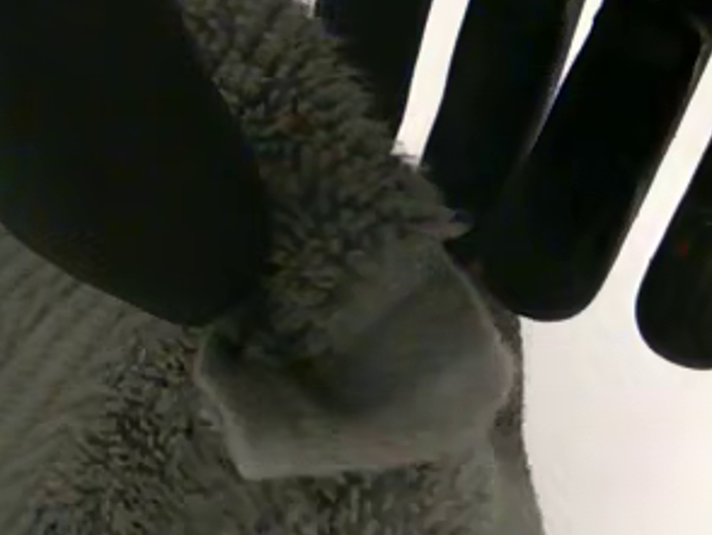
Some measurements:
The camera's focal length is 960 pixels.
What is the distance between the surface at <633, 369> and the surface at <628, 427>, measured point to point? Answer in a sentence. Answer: The surface at <633, 369> and the surface at <628, 427> sit about 2.2 centimetres from each other.
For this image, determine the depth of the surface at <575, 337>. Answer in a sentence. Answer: In camera coordinates, the surface at <575, 337> has a depth of 31.7 centimetres.
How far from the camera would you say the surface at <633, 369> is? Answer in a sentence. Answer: The surface at <633, 369> lies at roughly 32.5 centimetres from the camera.
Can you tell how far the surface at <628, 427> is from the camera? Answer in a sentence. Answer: In camera coordinates, the surface at <628, 427> has a depth of 31.3 centimetres.
